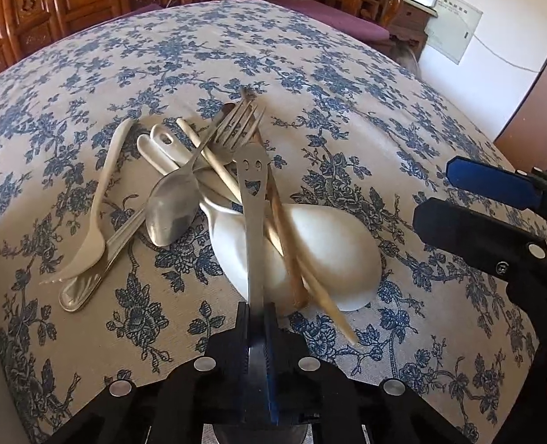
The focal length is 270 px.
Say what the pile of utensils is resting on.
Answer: A floral tablecloth
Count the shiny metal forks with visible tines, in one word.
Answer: One
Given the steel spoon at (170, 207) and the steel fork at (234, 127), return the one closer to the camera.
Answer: I'd say the steel spoon.
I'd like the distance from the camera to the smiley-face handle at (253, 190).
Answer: Approximately 5.3in.
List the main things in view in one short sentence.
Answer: There are metal and plastic utensils, thin wooden sticks and a black gripper over a table with a blue floral cloth.
